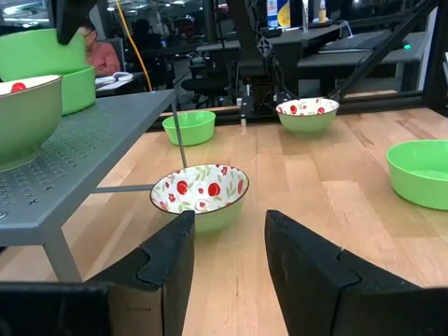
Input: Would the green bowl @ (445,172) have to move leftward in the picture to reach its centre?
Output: yes
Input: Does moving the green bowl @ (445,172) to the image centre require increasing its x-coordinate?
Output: no
